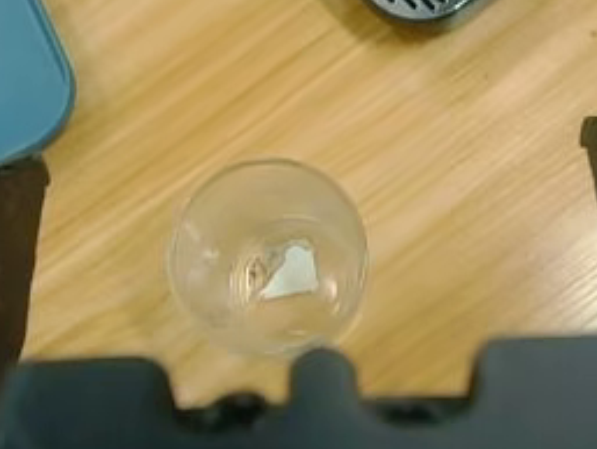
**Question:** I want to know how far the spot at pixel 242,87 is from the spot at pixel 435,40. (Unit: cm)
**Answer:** 10.0 cm

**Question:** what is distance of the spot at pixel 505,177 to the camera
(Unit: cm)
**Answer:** 32.2 cm

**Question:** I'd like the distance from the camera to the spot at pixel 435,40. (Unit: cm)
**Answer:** 34.2 cm

